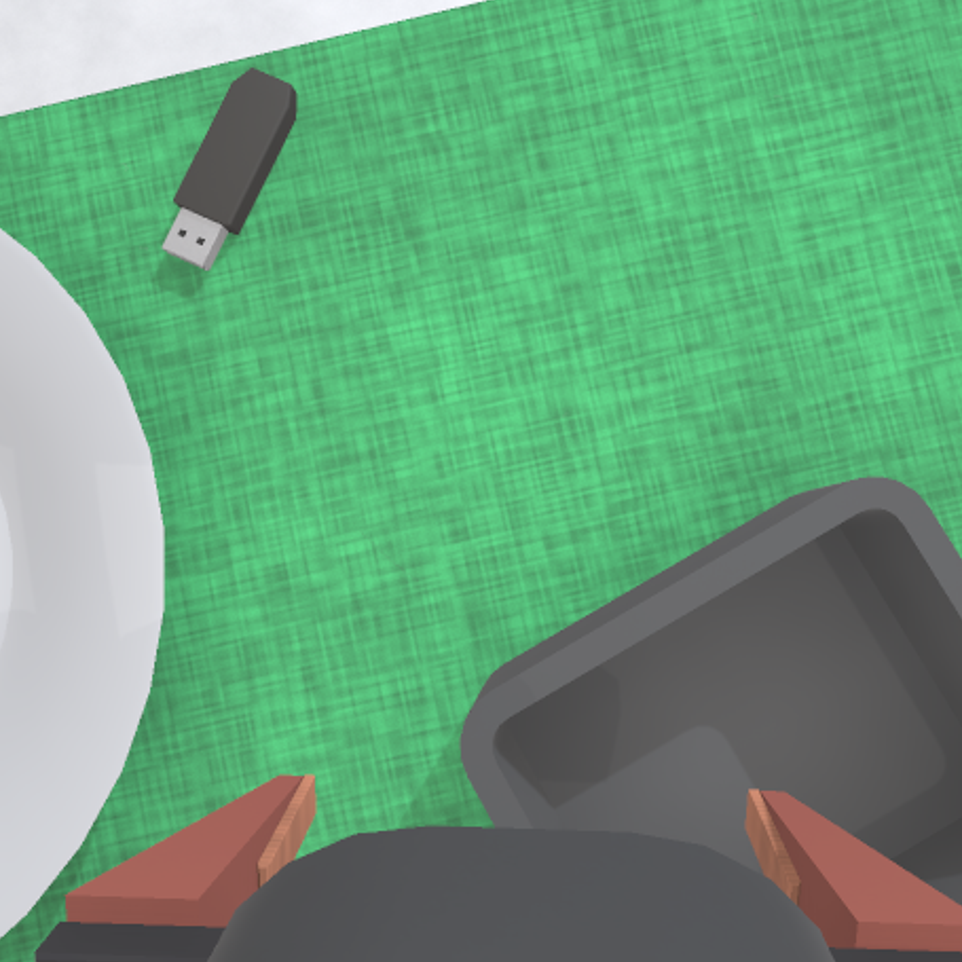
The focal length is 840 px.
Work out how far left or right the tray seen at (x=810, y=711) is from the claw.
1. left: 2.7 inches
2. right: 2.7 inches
2. right: 2.7 inches

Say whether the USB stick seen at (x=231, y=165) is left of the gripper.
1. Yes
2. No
1. Yes

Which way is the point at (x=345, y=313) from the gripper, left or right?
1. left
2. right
1. left

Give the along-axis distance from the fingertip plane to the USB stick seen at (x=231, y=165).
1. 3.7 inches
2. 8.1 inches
1. 3.7 inches

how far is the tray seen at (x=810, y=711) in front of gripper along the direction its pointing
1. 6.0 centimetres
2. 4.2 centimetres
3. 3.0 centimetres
1. 6.0 centimetres

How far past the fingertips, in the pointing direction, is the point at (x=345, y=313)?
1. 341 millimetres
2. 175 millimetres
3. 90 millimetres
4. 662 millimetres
3. 90 millimetres

